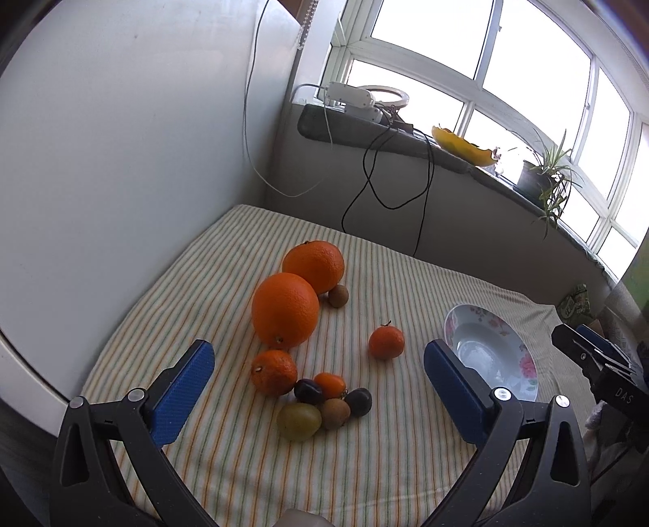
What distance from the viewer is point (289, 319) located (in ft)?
0.654

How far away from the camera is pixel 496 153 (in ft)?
3.143

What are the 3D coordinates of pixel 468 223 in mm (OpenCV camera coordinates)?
(391, -119, 560)

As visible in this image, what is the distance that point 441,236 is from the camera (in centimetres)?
59.6

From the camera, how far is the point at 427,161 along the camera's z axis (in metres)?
0.494

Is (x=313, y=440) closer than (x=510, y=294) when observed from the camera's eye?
Yes

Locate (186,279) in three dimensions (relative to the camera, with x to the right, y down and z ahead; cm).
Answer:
(-15.0, 1.2, 25.3)

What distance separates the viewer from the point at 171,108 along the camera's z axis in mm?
174

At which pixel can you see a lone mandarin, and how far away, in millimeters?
(386, 343), 230 millimeters

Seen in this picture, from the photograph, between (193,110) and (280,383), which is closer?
(280,383)

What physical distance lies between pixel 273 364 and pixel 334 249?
0.151 meters

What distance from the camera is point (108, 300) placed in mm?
170

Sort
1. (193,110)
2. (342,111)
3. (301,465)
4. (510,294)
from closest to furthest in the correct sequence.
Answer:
(301,465) < (193,110) < (510,294) < (342,111)

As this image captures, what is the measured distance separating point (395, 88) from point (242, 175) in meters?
0.795

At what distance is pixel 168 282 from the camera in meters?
0.241

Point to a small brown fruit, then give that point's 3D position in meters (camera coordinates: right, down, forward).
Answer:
(338, 295), at (0.021, 0.031, 0.284)

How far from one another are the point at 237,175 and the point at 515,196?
2.207 ft

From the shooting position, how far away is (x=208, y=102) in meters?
0.227

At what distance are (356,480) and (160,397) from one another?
0.164 meters
